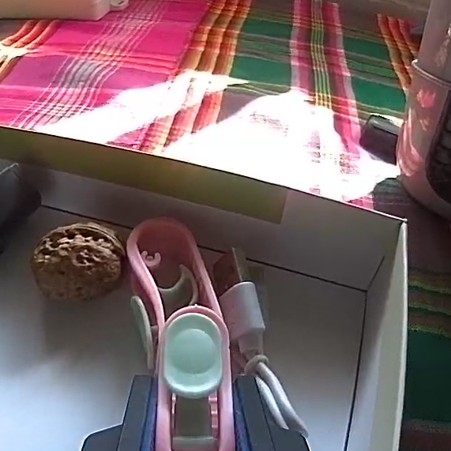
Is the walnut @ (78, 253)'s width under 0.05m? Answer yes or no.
Yes
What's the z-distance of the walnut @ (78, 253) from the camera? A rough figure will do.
5in, roughly.
